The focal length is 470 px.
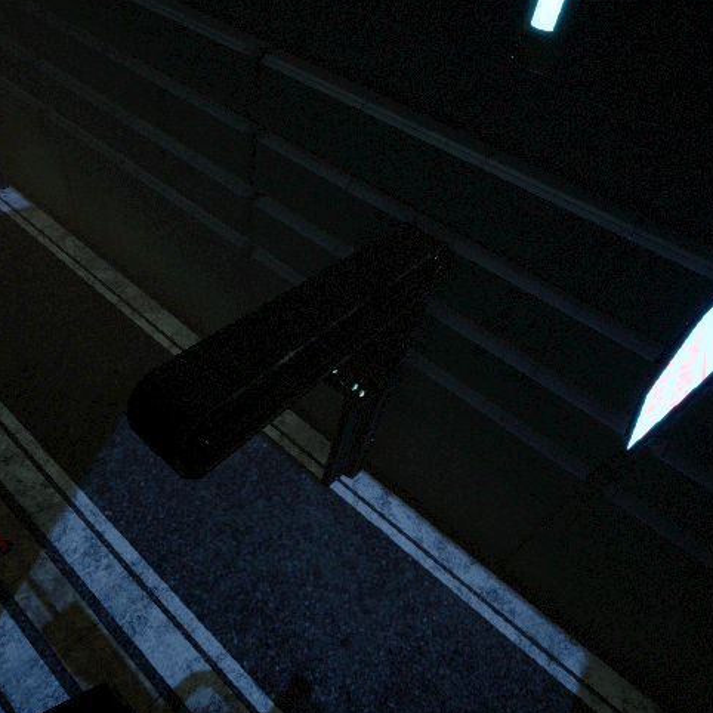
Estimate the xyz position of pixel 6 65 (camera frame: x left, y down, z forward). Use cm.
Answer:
(714, -593, 937)

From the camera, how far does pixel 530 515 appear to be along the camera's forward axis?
6985 millimetres

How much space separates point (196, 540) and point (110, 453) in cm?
218

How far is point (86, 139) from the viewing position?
8973mm

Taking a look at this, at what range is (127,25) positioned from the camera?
6646mm

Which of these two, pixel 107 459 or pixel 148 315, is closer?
pixel 107 459

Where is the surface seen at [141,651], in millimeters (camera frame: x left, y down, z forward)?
(2835, 3866, 6332)

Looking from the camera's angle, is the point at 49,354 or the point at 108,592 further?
the point at 49,354

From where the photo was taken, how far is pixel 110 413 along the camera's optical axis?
28.0 feet

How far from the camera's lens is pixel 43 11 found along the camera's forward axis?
311 inches

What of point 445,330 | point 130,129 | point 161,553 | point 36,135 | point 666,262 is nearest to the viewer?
point 666,262

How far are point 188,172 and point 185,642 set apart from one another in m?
6.89

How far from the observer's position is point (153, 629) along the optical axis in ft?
21.3

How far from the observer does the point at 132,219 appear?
978 centimetres

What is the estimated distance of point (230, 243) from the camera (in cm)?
776

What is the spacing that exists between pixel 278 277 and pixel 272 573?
4535 millimetres

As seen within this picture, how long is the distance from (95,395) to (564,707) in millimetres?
9016

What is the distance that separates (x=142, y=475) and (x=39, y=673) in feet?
9.10

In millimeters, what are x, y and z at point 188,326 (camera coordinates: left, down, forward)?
(3707, -682, 10366)

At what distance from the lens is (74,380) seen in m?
8.86

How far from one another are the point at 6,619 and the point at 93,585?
1.02 metres

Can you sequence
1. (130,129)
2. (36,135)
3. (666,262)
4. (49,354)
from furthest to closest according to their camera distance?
(36,135)
(49,354)
(130,129)
(666,262)
